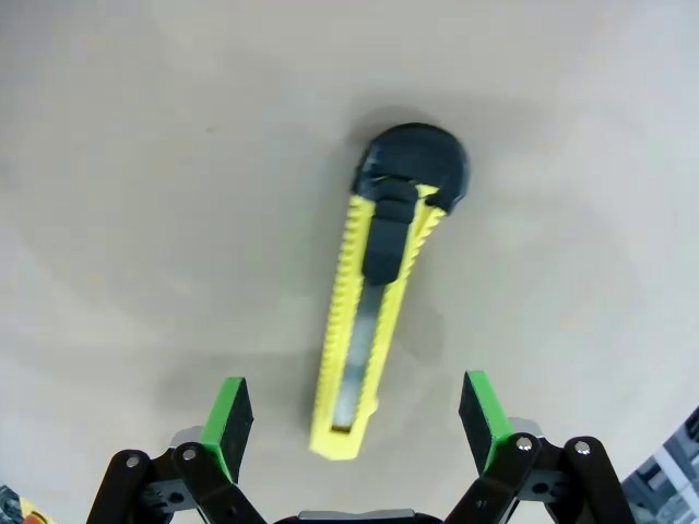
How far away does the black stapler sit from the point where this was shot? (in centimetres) I'd need a view that shows the black stapler, and this one doesn't.
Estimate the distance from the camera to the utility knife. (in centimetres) approximately 14.7 cm
